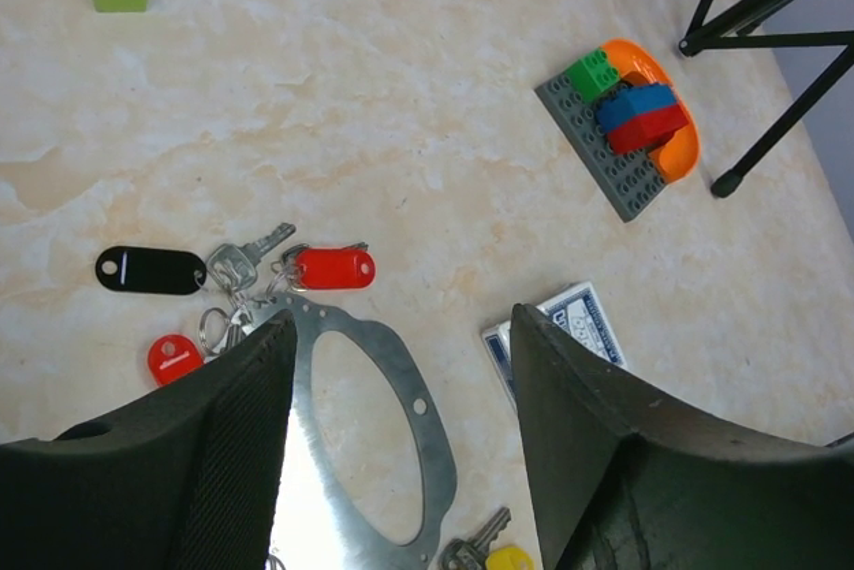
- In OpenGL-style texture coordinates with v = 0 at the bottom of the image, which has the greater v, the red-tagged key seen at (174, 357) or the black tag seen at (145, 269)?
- The black tag
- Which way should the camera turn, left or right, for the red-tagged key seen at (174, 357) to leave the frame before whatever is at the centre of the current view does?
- Right
